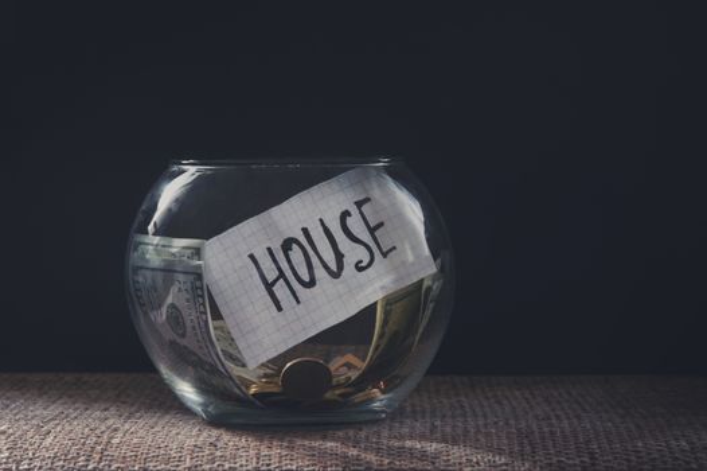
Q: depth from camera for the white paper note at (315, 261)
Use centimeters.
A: I'd say 79.3 cm.
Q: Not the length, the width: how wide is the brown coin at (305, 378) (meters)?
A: 0.022 m
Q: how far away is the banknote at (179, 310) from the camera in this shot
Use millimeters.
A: About 796 mm.
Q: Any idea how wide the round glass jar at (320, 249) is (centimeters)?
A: I'd estimate 14.2 cm.
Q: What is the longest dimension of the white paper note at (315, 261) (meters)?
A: I'd put the white paper note at (315, 261) at 0.097 m.
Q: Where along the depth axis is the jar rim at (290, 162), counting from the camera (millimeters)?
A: Looks like 811 mm.
